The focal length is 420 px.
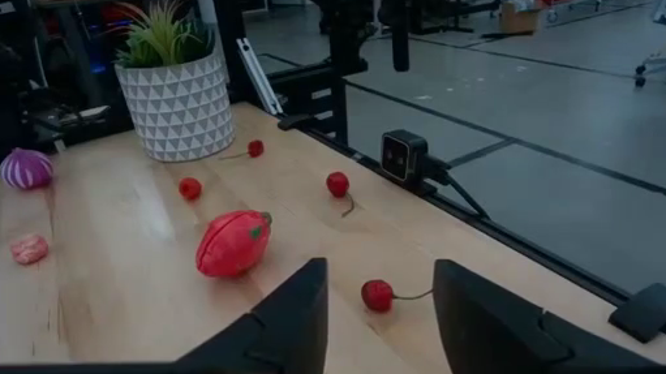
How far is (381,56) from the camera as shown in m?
4.40

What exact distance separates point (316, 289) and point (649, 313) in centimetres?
30.0

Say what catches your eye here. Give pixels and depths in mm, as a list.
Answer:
- stem (412,297): 320 mm

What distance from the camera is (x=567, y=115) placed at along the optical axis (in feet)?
8.78

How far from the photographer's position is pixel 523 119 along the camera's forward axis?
2691mm

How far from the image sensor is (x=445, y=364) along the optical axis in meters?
0.26

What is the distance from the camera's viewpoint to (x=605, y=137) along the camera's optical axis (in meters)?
2.37

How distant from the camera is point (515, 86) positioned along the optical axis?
3253 millimetres

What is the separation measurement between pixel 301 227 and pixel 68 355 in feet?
0.70

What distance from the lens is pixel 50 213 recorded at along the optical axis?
1.598ft

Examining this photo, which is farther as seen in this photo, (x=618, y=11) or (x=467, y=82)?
(x=618, y=11)

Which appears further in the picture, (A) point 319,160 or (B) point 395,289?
(A) point 319,160

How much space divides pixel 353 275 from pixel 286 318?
0.28 metres

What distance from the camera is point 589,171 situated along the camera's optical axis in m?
2.04

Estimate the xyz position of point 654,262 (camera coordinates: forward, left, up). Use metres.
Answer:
(1.445, -1.144, -0.268)

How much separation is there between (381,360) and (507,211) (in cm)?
168.8

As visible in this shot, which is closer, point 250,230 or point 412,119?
point 250,230

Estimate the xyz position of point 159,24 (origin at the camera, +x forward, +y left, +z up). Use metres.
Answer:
(0.529, 0.212, 0.199)
